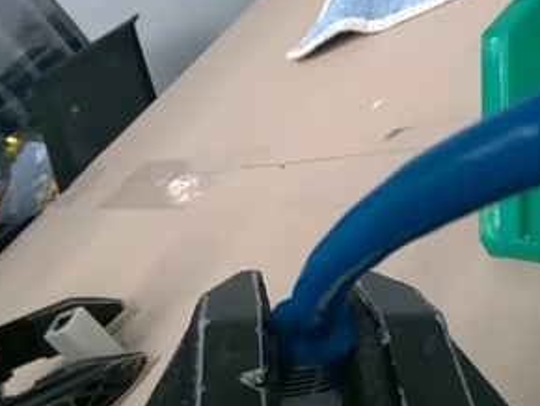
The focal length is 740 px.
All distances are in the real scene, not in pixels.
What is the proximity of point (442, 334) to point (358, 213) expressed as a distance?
19mm

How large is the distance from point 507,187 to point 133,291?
0.38m

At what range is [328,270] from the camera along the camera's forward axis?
0.07m

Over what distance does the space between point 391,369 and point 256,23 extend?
71.9 centimetres

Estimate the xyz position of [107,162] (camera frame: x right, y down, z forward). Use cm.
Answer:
(-15.7, -3.8, 70.2)

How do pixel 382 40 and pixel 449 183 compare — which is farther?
pixel 382 40

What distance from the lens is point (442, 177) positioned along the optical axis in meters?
0.06

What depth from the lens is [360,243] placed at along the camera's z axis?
0.217 feet

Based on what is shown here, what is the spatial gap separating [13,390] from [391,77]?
27.6cm

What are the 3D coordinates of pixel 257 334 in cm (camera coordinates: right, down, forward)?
(-0.1, 1.4, 7.6)

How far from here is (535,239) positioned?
194 mm

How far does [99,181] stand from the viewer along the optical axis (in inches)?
26.25

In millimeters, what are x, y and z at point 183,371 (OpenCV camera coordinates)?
(-9, 17, 72)

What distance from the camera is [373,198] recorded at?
2.54 inches

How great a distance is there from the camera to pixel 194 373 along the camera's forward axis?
7.1 cm

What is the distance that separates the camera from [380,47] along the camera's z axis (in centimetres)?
47.9

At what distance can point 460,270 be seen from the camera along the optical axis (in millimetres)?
246

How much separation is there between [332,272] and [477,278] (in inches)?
7.10

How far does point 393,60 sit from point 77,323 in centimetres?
24.1
